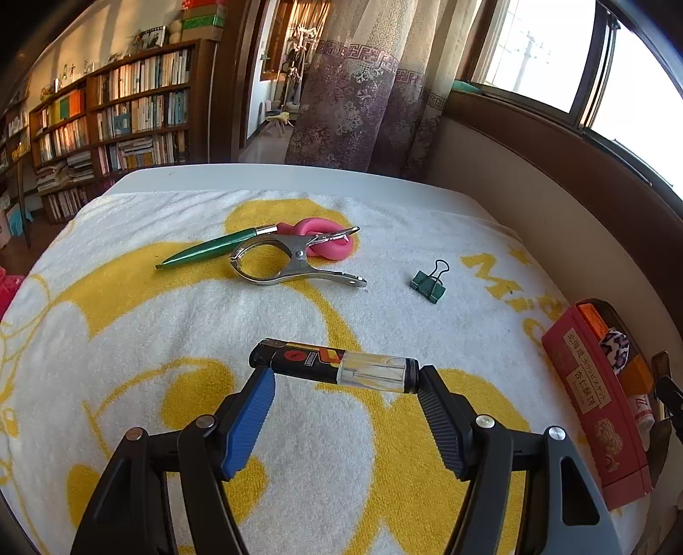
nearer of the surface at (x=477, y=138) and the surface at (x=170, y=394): the surface at (x=170, y=394)
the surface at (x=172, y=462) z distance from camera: 2.3 inches
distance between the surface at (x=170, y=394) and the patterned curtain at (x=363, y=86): 28.4 inches
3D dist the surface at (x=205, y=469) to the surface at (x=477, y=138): 31.8 inches
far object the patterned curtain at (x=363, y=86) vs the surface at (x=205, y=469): the patterned curtain at (x=363, y=86)
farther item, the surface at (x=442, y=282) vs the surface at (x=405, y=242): the surface at (x=405, y=242)
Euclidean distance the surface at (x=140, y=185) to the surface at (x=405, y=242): 17.5 inches
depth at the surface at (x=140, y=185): 12.4 inches
